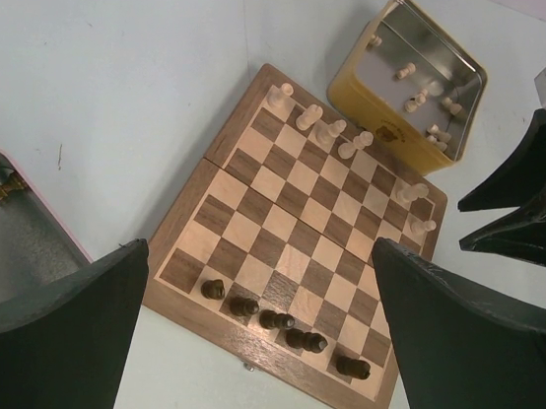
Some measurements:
Along the tool's pointing axis, how far past the tip is the yellow tin near x=394, y=138?
[A] 27.4cm [B] 10.5cm [C] 17.0cm
=> A
how far in front of the tool tip is the pink tin near x=5, y=239, along the approach
[A] 18.9cm [B] 41.2cm [C] 8.6cm
=> C
Where does the pink tin near x=5, y=239 sit laterally compared with the fingertips?
[A] right: 20.8cm [B] left: 20.8cm
=> B
Right or left: which way to slide the gripper toward the yellow tin near x=394, y=138?
[A] left [B] right
=> B
